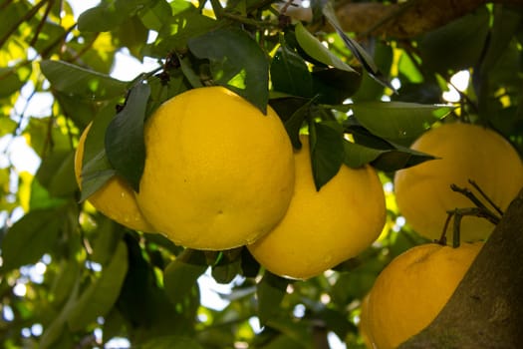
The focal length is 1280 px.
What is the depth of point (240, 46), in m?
0.911
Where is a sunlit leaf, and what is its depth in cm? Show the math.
Location: (97, 154)
Endpoints: (90, 195), (108, 105)
Apparent size = √((108 − 90)² + (195 − 105)²) = 92 px
True size ≈ 6.7 cm
Depth = focal length × true size / apparent size = 1280 × 6.7 / 92 = 93.2 cm
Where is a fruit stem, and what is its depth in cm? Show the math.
Location: (478, 204)
Endpoints: (450, 184), (497, 223)
Apparent size = √((497 − 450)² + (223 − 184)²) = 61 px
True size ≈ 4.7 cm
Depth = focal length × true size / apparent size = 1280 × 4.7 / 61 = 98.6 cm
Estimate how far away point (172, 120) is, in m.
0.881
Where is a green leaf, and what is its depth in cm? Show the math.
Location: (129, 137)
Endpoints: (127, 180), (135, 85)
Apparent size = √((135 − 127)² + (180 − 85)²) = 95 px
True size ≈ 6.6 cm
Depth = focal length × true size / apparent size = 1280 × 6.6 / 95 = 88.9 cm
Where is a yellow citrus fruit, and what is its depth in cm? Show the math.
Location: (214, 171)
Endpoints: (210, 87), (220, 248)
Apparent size = √((220 − 210)² + (248 − 87)²) = 161 px
True size ≈ 11.1 cm
Depth = focal length × true size / apparent size = 1280 × 11.1 / 161 = 88.2 cm
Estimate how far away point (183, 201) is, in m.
0.873
